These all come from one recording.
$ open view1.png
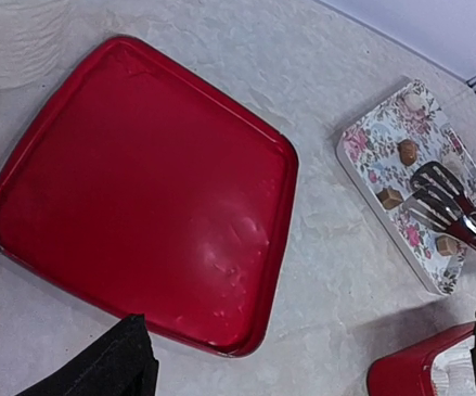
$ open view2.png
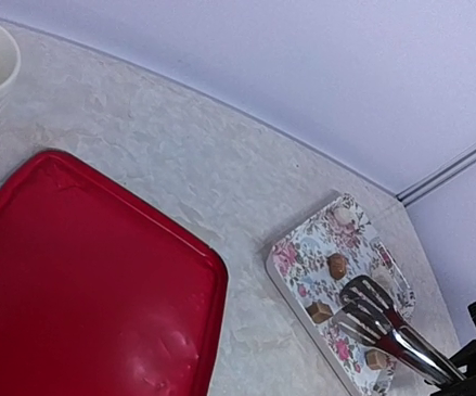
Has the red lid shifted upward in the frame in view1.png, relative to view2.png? Yes
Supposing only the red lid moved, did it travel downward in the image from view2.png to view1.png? No
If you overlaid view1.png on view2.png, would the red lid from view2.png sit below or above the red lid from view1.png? Below
